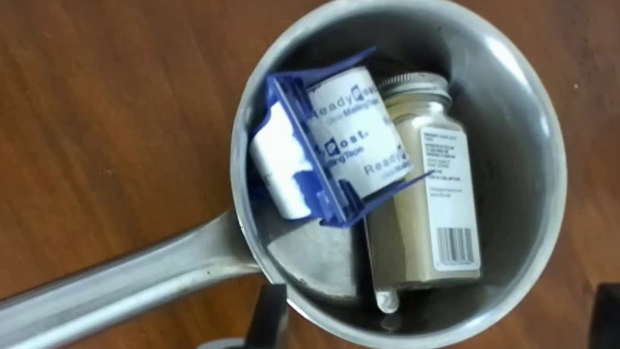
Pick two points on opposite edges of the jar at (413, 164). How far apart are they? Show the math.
Real span ≈ 10.4 cm
Edge pixels: (403, 75), (429, 287)
Span in the image = sqrt((429 - 403)^2 + (287 - 75)^2) = 214 px
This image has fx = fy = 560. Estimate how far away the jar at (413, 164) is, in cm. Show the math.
Distance from the camera = focal length * real span / span in the image = 560 * 10.4 / 214 = 27.2 cm
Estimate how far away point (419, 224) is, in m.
0.268
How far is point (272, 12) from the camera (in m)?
0.309
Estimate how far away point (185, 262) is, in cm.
21.3
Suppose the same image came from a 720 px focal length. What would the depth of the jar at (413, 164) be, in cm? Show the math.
Distance from the camera = focal length * real span / span in the image = 720 * 10.4 / 214 = 35.0 cm
